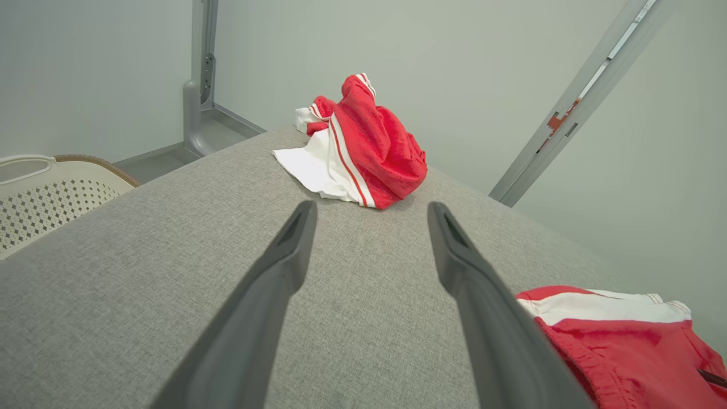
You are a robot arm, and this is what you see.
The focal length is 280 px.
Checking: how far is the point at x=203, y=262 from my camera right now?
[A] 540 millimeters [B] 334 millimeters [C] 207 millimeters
C
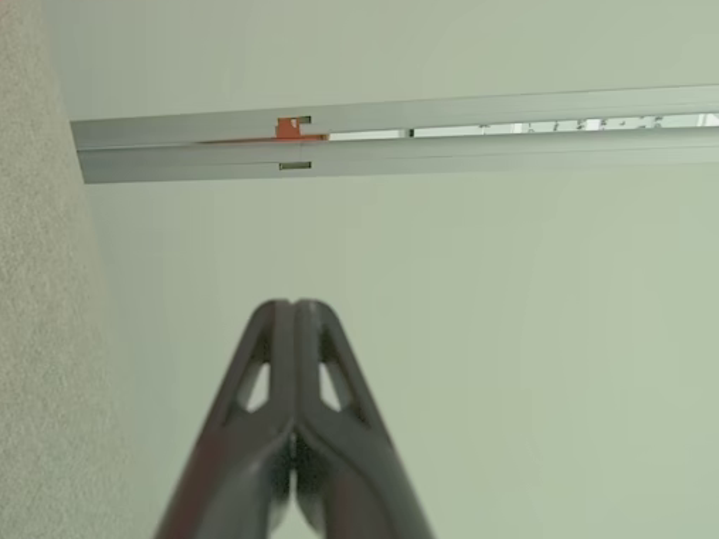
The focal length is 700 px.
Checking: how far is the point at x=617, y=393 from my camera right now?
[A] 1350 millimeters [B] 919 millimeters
B
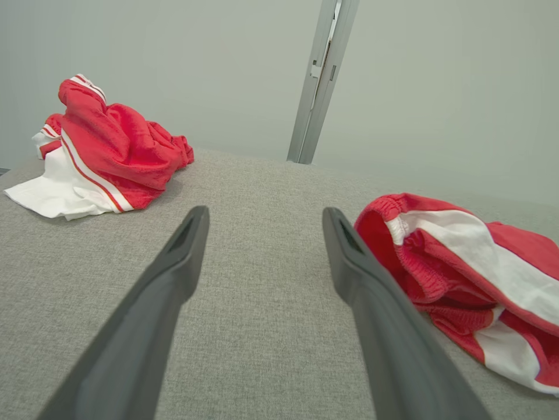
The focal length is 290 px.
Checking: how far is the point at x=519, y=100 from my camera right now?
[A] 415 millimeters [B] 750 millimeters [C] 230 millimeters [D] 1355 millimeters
B
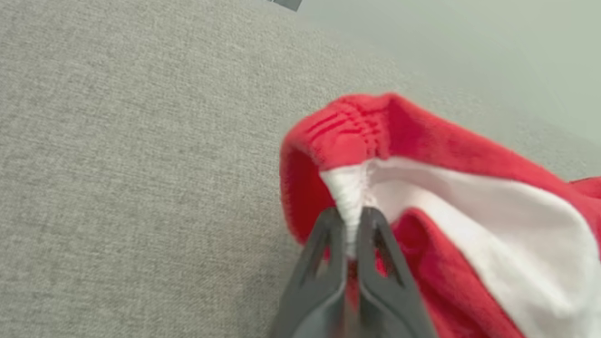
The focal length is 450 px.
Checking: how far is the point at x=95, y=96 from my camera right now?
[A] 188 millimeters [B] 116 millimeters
A
